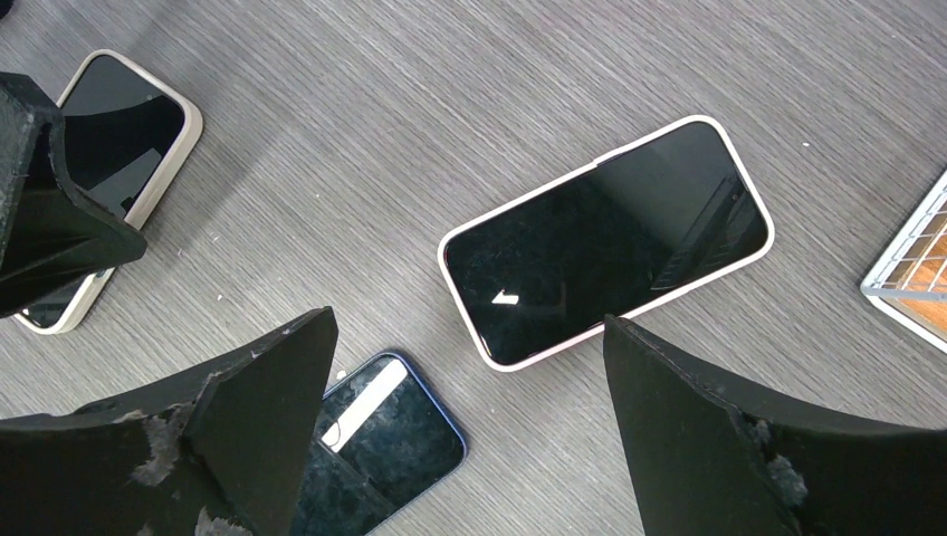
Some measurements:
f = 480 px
The true width of the pale pink case is 7.6 cm.
The real-world length of the pale pink case comes to approximately 15.2 cm.
